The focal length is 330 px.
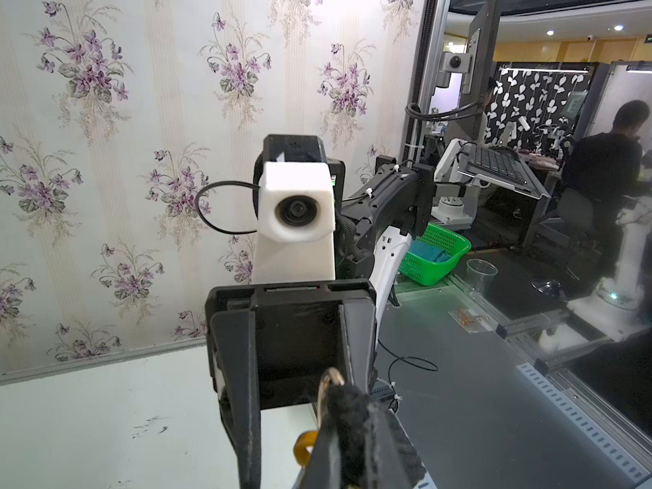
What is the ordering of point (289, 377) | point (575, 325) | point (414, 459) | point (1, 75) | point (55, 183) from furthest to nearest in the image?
point (575, 325)
point (55, 183)
point (1, 75)
point (289, 377)
point (414, 459)

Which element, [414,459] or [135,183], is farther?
[135,183]

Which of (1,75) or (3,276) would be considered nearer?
(1,75)

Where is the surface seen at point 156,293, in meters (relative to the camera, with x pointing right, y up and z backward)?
(-0.366, -0.102, -0.757)

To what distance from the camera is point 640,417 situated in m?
0.62

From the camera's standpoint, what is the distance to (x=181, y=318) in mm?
798

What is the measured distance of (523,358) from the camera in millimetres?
743

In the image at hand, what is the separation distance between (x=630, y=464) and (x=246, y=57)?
987 millimetres

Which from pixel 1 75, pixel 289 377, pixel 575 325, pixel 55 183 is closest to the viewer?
pixel 289 377

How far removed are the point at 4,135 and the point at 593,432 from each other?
3.752 ft

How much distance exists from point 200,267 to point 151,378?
0.741 feet

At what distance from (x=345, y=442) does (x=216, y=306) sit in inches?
5.00

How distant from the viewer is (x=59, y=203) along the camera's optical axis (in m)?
0.63

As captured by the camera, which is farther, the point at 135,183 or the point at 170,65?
the point at 135,183

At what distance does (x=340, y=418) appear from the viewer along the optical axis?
8.7 centimetres

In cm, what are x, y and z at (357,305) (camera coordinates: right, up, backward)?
(1.9, -3.3, -19.0)

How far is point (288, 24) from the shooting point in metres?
0.63

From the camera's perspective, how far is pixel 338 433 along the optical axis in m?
0.08

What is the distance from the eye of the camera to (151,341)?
79.5 centimetres

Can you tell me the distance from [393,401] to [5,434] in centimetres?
61.6

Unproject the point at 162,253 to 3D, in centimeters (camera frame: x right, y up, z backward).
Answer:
(-34.1, -1.7, -72.7)

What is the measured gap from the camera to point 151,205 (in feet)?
2.24

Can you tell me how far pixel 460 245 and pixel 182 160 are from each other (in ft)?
2.72
